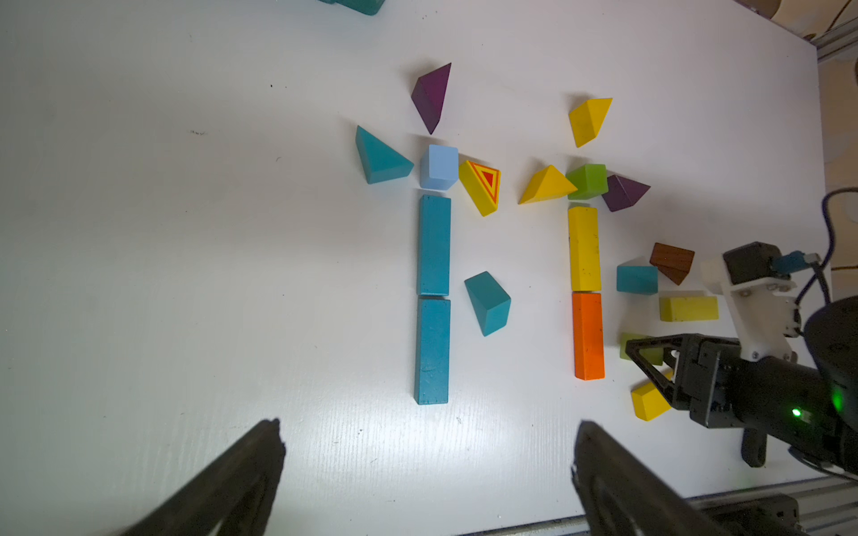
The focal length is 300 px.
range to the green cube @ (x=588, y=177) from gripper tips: 0.326 m
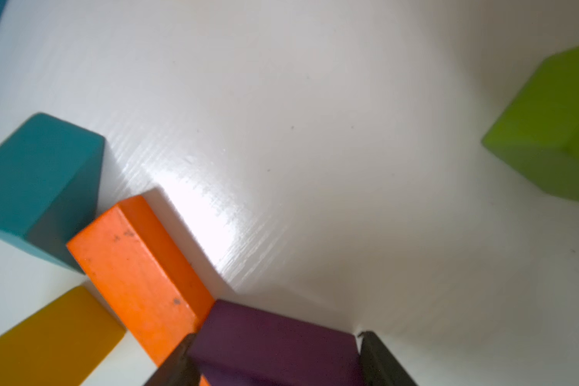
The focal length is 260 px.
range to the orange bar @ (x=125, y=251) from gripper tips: 0.064 m
